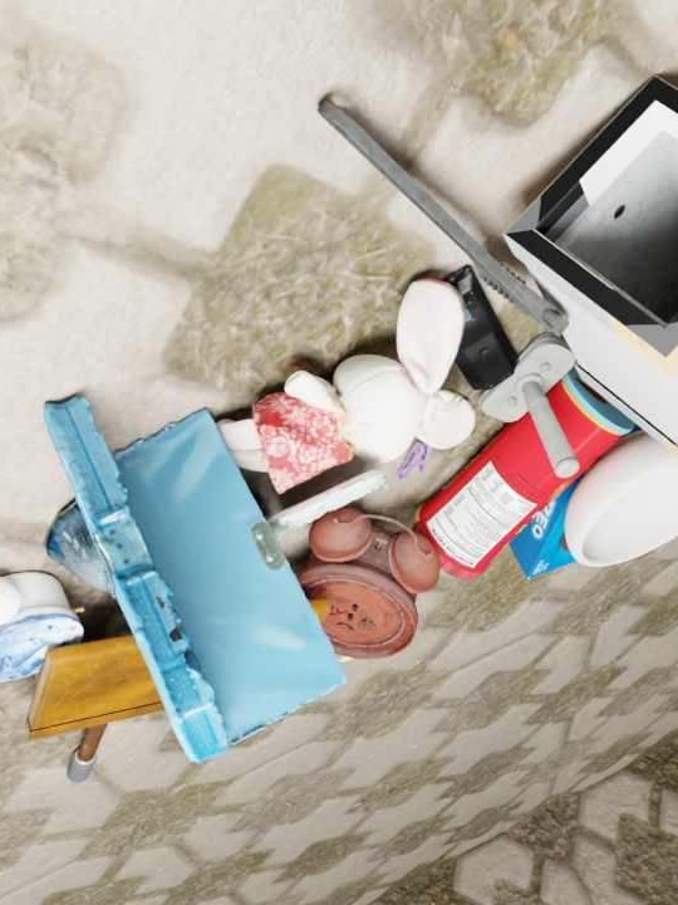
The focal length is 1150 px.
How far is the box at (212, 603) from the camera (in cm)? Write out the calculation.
Opposite edges: (68, 397), (224, 750)
Actual size parallel to the image plane: about 24.2 cm
Apparent size = sqrt((224 - 68)^2 + (750 - 397)^2) = 386 px
Distance from the camera = focal length * actual size / apparent size = 1150 * 24.2 / 386 = 72.1 cm
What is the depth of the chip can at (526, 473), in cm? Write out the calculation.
Opposite edges: (441, 567), (615, 407)
Actual size parallel to the image plane: about 21.3 cm
Apparent size = sqrt((615 - 441)^2 + (567 - 407)^2) = 236 px
Distance from the camera = focal length * actual size / apparent size = 1150 * 21.3 / 236 = 103.8 cm
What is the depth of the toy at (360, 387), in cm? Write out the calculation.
Opposite edges: (233, 460), (460, 293)
Actual size parallel to the image plane: about 20.2 cm
Apparent size = sqrt((460 - 233)^2 + (460 - 293)^2) = 282 px
Distance from the camera = focal length * actual size / apparent size = 1150 * 20.2 / 282 = 82.4 cm
